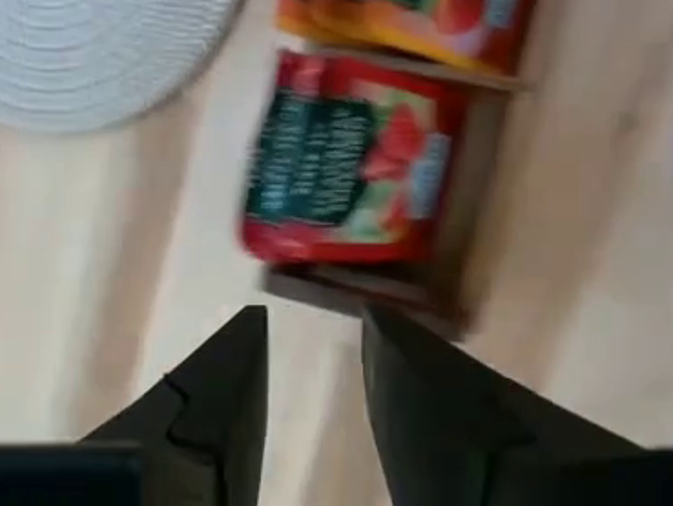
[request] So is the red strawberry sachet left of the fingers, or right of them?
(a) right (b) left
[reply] a
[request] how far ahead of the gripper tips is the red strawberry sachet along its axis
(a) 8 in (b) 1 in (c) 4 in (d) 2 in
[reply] c
